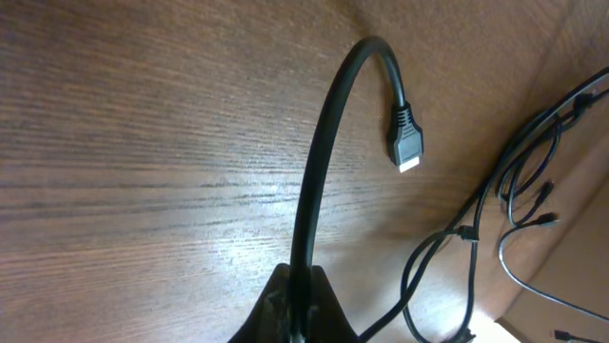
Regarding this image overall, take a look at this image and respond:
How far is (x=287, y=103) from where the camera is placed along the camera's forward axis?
0.14 m

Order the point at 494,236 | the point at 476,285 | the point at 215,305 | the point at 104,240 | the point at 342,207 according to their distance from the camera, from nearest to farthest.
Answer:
the point at 104,240 < the point at 215,305 < the point at 342,207 < the point at 494,236 < the point at 476,285

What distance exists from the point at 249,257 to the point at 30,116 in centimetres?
11.7

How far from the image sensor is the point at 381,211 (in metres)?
0.23

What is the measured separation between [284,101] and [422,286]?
1.044 ft

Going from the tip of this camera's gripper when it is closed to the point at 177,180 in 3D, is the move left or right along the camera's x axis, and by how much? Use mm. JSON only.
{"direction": "left", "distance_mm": 52}

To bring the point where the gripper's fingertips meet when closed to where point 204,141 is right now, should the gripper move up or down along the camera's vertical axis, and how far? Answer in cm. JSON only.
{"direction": "up", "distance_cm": 4.6}

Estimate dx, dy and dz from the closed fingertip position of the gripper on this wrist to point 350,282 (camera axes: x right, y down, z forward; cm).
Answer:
(3.9, 5.8, 16.3)

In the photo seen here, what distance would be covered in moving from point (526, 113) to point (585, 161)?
376mm

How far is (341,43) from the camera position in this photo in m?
0.14

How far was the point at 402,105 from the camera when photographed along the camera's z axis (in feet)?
0.58

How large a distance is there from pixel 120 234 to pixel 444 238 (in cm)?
30.2

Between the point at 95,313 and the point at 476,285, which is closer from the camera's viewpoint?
the point at 95,313

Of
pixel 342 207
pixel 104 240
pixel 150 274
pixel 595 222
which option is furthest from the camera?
pixel 595 222

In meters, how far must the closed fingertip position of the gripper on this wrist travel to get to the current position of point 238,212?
0.07

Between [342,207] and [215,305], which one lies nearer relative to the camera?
[215,305]

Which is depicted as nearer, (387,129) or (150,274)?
(150,274)

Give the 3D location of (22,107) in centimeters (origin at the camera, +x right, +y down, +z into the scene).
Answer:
(-8.3, -1.9, 9.0)

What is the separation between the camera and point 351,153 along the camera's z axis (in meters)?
0.18

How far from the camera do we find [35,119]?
0.304ft

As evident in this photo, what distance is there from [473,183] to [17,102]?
13.06 inches

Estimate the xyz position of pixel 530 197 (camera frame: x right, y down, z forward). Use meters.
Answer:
(0.329, 0.037, 0.447)

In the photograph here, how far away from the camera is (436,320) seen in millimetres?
483

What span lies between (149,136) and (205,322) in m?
0.12

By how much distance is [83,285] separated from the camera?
12.6cm

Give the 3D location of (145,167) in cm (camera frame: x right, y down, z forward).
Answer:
(-6.1, -0.2, 11.8)

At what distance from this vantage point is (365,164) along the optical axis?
0.634ft
